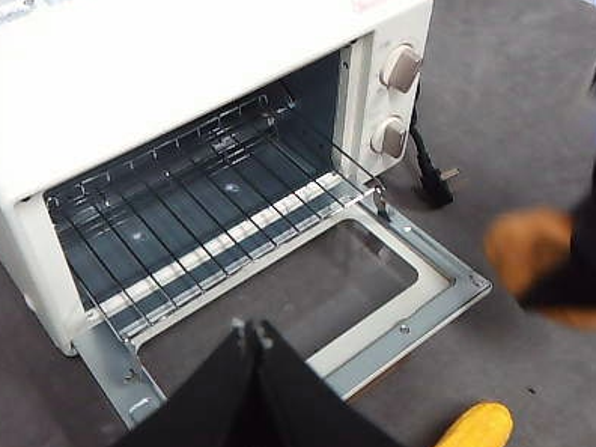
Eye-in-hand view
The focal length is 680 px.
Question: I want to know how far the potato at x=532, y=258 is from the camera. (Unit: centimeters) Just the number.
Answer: 49.3

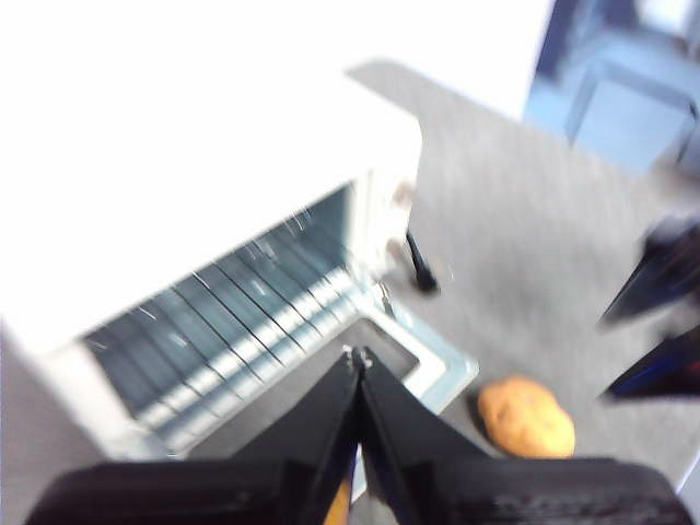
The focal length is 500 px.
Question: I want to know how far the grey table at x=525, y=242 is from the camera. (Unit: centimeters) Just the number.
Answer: 69.5

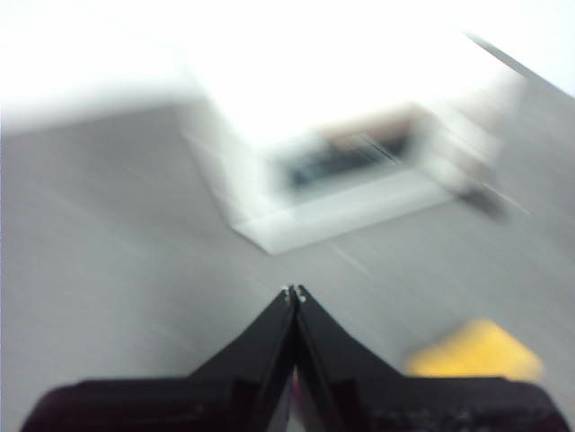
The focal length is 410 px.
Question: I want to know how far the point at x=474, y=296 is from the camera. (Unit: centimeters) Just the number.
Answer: 52.8

